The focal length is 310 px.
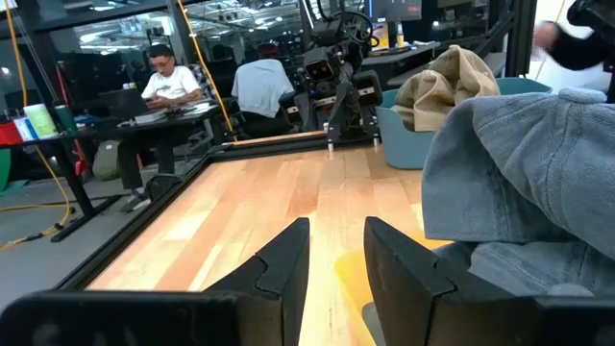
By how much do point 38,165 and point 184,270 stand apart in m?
5.018

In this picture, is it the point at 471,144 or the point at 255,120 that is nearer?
the point at 471,144

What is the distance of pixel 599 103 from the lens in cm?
12.7

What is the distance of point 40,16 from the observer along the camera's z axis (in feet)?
11.574

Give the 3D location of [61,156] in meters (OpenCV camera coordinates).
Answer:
(-2.226, -0.179, 2.753)

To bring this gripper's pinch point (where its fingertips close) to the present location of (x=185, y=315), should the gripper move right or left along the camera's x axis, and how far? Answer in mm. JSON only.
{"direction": "left", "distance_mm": 24}

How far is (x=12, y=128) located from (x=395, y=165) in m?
2.918

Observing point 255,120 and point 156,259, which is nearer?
point 156,259

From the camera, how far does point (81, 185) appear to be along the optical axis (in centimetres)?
291.3

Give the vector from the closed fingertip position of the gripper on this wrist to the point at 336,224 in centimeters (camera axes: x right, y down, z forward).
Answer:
(2.8, 5.0, 33.4)

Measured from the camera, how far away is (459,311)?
49mm

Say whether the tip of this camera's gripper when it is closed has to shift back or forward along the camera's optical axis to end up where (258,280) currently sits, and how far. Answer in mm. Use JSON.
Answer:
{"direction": "back", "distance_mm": 47}

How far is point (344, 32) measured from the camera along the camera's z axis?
579mm

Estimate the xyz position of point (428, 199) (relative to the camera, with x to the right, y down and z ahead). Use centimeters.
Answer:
(8.0, 1.6, 21.0)

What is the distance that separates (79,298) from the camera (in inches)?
1.39

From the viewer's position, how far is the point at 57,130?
7.507 feet

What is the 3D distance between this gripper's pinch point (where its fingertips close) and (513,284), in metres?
0.117

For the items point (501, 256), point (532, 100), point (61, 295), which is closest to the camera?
point (61, 295)

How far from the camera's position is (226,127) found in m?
2.505

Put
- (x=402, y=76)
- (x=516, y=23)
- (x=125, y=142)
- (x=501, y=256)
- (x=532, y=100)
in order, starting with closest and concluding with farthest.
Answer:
1. (x=532, y=100)
2. (x=501, y=256)
3. (x=516, y=23)
4. (x=402, y=76)
5. (x=125, y=142)

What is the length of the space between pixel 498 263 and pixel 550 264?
23mm

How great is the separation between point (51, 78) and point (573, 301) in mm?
4922

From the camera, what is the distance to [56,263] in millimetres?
2226

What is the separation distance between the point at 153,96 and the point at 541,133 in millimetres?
3419

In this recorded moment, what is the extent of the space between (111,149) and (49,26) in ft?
5.156

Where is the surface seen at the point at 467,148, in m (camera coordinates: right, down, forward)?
(0.097, -0.017, 0.191)

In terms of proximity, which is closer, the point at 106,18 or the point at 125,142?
the point at 125,142
